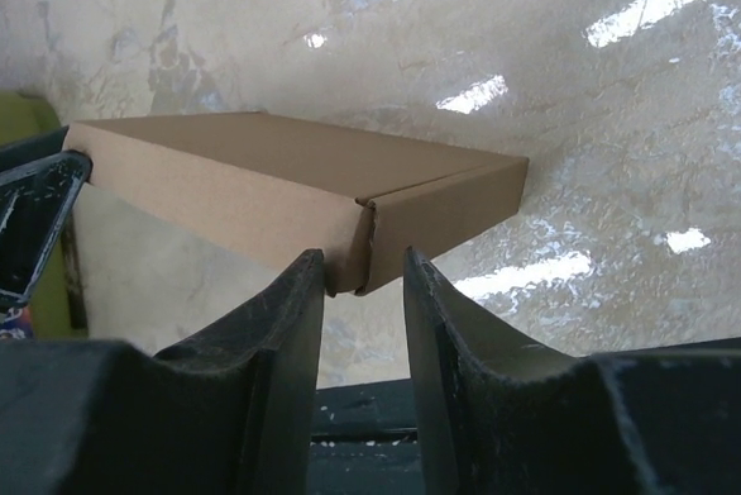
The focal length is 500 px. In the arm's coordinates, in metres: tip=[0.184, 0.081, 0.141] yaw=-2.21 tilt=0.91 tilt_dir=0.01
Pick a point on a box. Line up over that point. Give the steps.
Box: pixel (273, 187)
Going straight down, the gripper lands at: (368, 256)
Error right in the picture ≈ -0.035 m
Error up in the picture ≈ 0.017 m
Picture right, in the arm's axes = (cos(yaw), sin(yaw)) = (cos(-2.21), sin(-2.21)) = (-0.597, -0.803)
Picture up, in the arm's axes = (-sin(yaw), cos(yaw)) = (0.803, -0.597)
Move = error right × picture right + error up × picture up = -0.035 × (-0.597, -0.803) + 0.017 × (0.803, -0.597) = (0.035, 0.018) m
Goal = tip + move = (0.184, 0.081) + (0.035, 0.018) = (0.219, 0.099) m
Length of the move = √(0.035² + 0.018²) = 0.039 m
Lined up already (within 0.02 m)? 0.039 ≥ 0.02, so no
